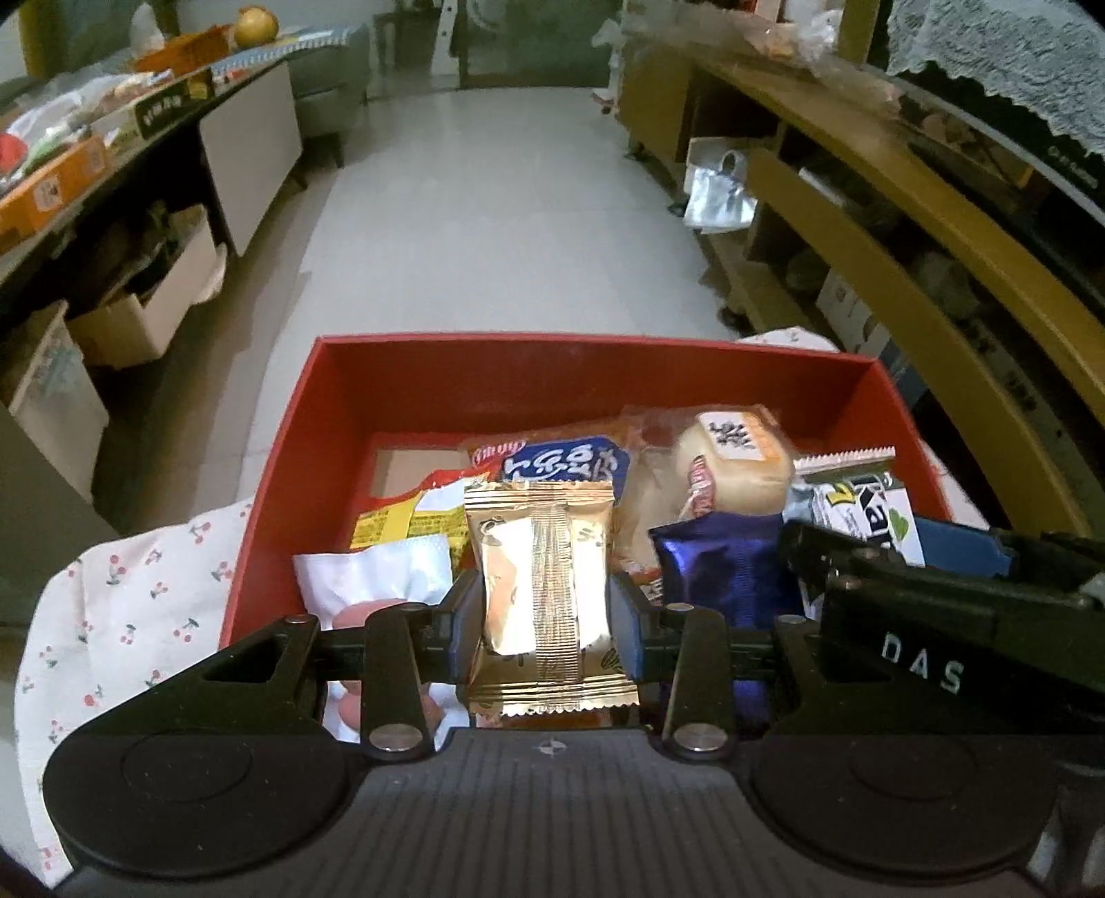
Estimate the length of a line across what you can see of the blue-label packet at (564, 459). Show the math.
Physical size ≈ 5.3 cm
Edges: (512, 453), (627, 467)
Size in pixels = sqrt((627 - 512)^2 + (467 - 453)^2) = 116 px
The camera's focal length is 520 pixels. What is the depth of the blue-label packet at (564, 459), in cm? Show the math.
Depth = focal length * physical size / size in pixels = 520 * 5.3 / 116 = 23.8 cm
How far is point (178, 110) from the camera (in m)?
0.43
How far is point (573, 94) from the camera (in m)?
1.80
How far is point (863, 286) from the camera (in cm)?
42.5
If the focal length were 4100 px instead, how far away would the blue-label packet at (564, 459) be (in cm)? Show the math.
Depth = focal length * physical size / size in pixels = 4100 * 5.3 / 116 = 187.3 cm
